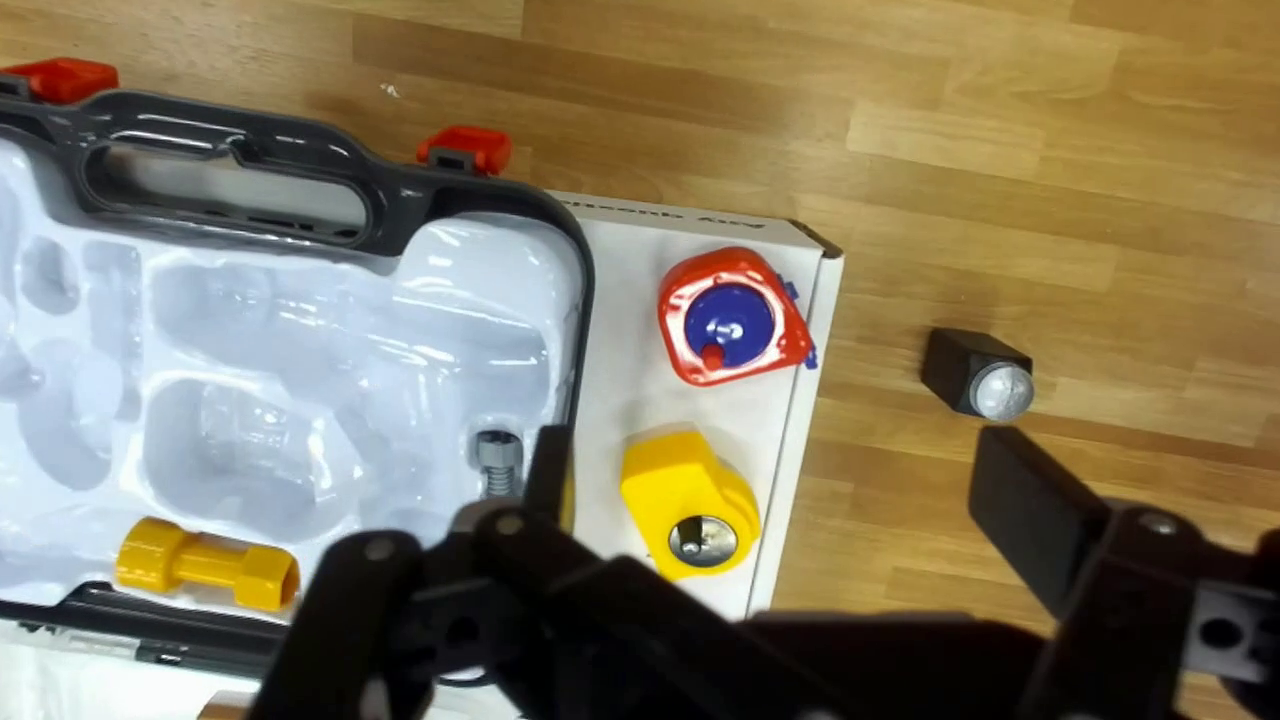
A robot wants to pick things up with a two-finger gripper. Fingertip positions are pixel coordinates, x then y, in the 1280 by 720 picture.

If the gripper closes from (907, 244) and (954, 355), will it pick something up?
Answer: No

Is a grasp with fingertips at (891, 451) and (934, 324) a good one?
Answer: No

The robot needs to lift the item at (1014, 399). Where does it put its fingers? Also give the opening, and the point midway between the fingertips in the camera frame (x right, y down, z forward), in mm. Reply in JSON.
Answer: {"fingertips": [[936, 416], [1023, 328]], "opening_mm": 66, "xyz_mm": [189, 5, 411]}

